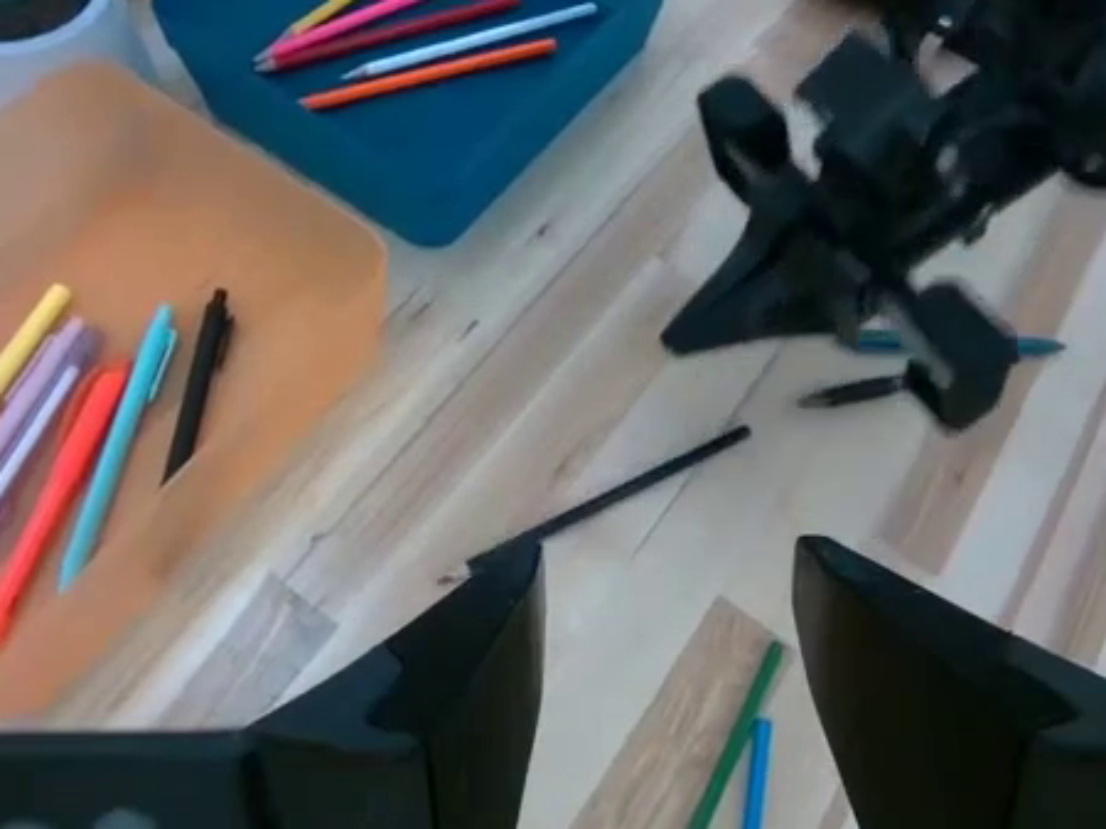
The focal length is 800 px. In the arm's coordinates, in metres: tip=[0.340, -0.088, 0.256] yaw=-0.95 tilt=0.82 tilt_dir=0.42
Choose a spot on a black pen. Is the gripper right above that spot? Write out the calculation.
Black pen: pixel (217, 316)
Going straight down, the gripper lands at: (496, 741)
Offset right in the picture ≈ -0.148 m
Offset up in the picture ≈ 0.195 m
Picture right, in the arm's axes = (cos(yaw), sin(yaw)) = (cos(-0.95), sin(-0.95)) = (0.582, -0.813)
Picture up, in the arm's axes = (-sin(yaw), cos(yaw)) = (0.813, 0.582)
Move = offset right * picture right + offset up * picture up = -0.148 * (0.582, -0.813) + 0.195 * (0.813, 0.582) = (0.072, 0.234) m
Target = tip + move = (0.340, -0.088) + (0.072, 0.234) = (0.412, 0.146) m
Length of the move = sqrt(0.072^2 + 0.234^2) = 0.245 m
Lined up (within 0.02 m)? 0.245 >= 0.02, so no
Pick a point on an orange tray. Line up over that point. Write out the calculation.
Orange tray: pixel (97, 195)
Going straight down, the gripper lands at: (496, 741)
Offset right in the picture ≈ -0.220 m
Offset up in the picture ≈ 0.261 m
Picture right, in the arm's axes = (cos(yaw), sin(yaw)) = (cos(-0.95), sin(-0.95)) = (0.582, -0.813)
Picture up, in the arm's axes = (-sin(yaw), cos(yaw)) = (0.813, 0.582)
Move = offset right * picture right + offset up * picture up = -0.220 * (0.582, -0.813) + 0.261 * (0.813, 0.582) = (0.084, 0.331) m
Target = tip + move = (0.340, -0.088) + (0.084, 0.331) = (0.424, 0.243) m
Length of the move = sqrt(0.084^2 + 0.331^2) = 0.341 m
Lined up before the move (within 0.02 m)? 0.341 >= 0.02, so no
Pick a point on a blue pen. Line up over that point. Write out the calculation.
Blue pen: pixel (156, 350)
Going straight down, the gripper lands at: (496, 741)
Offset right in the picture ≈ -0.173 m
Offset up in the picture ≈ 0.173 m
Picture right, in the arm's axes = (cos(yaw), sin(yaw)) = (cos(-0.95), sin(-0.95)) = (0.582, -0.813)
Picture up, in the arm's axes = (-sin(yaw), cos(yaw)) = (0.813, 0.582)
Move = offset right * picture right + offset up * picture up = -0.173 * (0.582, -0.813) + 0.173 * (0.813, 0.582) = (0.040, 0.241) m
Target = tip + move = (0.340, -0.088) + (0.040, 0.241) = (0.380, 0.153) m
Length of the move = sqrt(0.040^2 + 0.241^2) = 0.244 m
Lined up before the move (within 0.02 m)? 0.244 >= 0.02, so no
